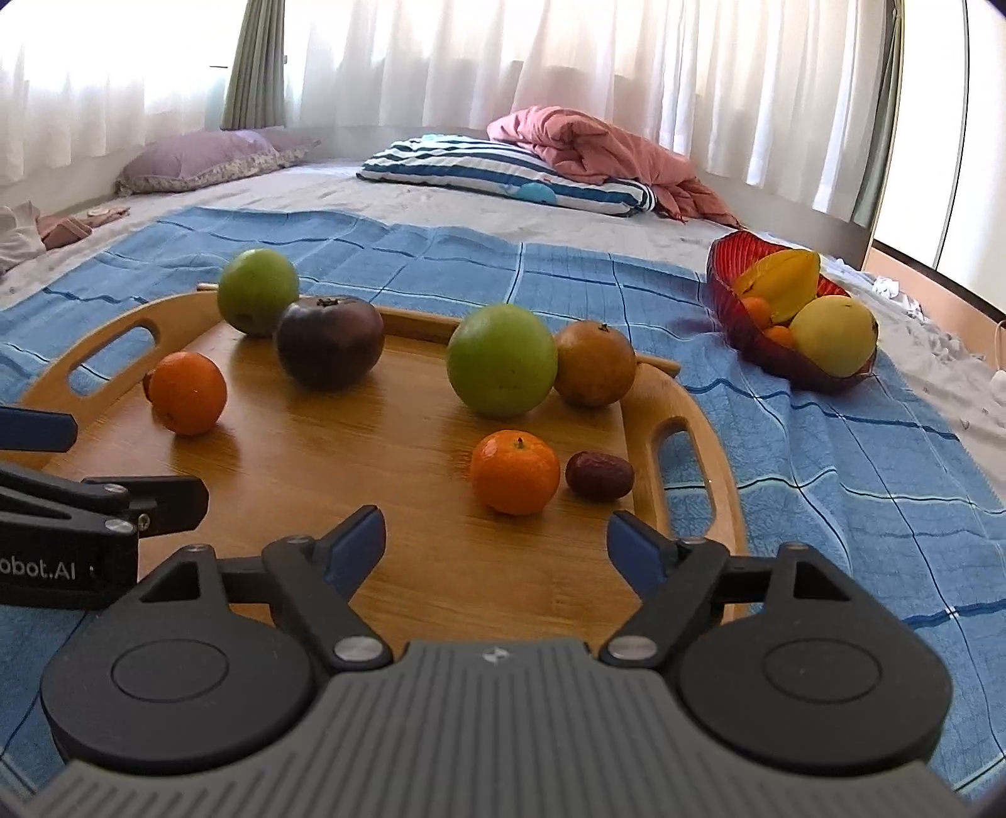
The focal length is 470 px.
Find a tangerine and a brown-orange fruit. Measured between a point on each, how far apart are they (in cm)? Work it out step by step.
Tangerine: pixel (514, 472), depth ≈ 18.5 cm
Brown-orange fruit: pixel (595, 372), depth ≈ 25.4 cm
Offset in the image plane ≈ 6.4 cm
Depth offset = 25.4 - 18.5 = 6.9 cm
Distance = √(offset in the image plane² + depth offset²) = √(6.4² + 6.9²) = 9.4 cm
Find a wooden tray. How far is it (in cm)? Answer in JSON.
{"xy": [722, 503], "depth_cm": 17.4}
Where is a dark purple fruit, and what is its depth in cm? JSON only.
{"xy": [329, 341], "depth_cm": 23.3}
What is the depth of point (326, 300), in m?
0.25
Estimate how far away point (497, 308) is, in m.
0.24
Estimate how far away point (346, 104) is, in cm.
139.0
